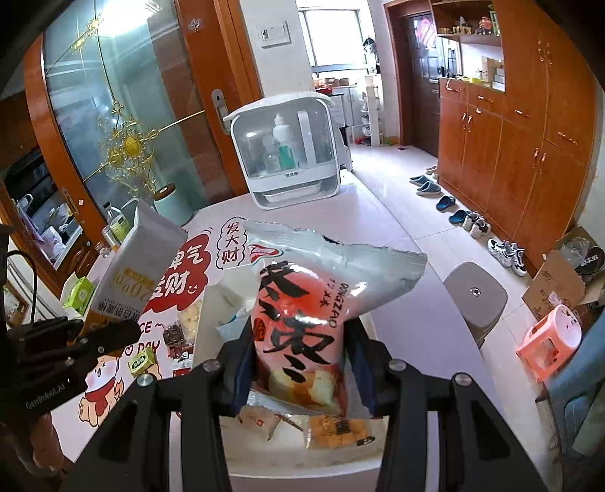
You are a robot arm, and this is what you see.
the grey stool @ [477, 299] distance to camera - 627 mm
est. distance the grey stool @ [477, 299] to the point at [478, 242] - 977 mm
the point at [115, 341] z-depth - 109 mm
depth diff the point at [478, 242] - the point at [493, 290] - 677 mm
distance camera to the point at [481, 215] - 1403 mm
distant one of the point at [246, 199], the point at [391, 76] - The point at [391, 76]
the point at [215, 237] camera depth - 610 mm
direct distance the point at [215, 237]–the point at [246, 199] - 193 mm
